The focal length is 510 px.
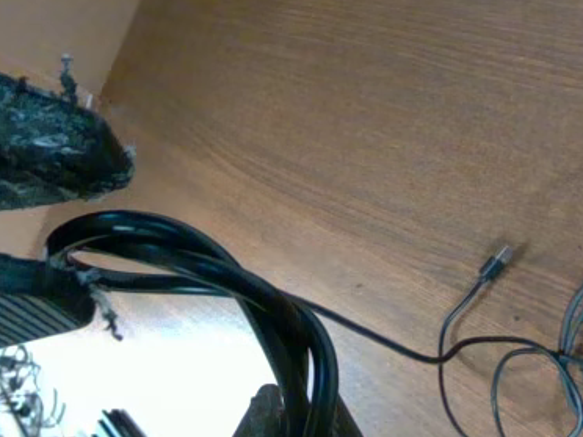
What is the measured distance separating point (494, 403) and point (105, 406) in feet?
1.56

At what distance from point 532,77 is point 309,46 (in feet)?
0.80

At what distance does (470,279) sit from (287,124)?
0.26 meters

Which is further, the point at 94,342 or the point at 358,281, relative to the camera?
the point at 94,342

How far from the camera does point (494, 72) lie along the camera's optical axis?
1.366ft

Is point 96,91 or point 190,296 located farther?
point 96,91

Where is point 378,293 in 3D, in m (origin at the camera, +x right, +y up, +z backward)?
(0.075, -0.065, -0.436)

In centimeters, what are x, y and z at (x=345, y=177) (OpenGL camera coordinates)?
(5.2, 3.9, -48.6)

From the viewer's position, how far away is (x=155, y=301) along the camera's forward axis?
24.26 inches

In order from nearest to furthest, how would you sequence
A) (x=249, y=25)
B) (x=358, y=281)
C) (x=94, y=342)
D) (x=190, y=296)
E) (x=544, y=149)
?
(x=544, y=149), (x=358, y=281), (x=190, y=296), (x=249, y=25), (x=94, y=342)

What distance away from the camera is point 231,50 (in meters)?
0.64

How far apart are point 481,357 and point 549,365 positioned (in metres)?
0.05

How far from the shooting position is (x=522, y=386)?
349mm

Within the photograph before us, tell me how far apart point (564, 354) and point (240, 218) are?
34.1cm

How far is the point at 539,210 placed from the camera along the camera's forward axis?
369 mm

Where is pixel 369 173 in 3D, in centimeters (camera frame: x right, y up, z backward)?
(7.2, 4.2, -47.1)

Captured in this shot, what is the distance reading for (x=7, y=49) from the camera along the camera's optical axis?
0.71 m

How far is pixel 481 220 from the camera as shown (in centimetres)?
39.5

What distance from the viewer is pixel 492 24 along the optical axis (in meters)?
0.43

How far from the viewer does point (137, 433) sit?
58.3cm

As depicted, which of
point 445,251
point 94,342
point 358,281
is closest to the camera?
point 445,251

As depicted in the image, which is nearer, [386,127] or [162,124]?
[386,127]

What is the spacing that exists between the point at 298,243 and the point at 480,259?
179 mm
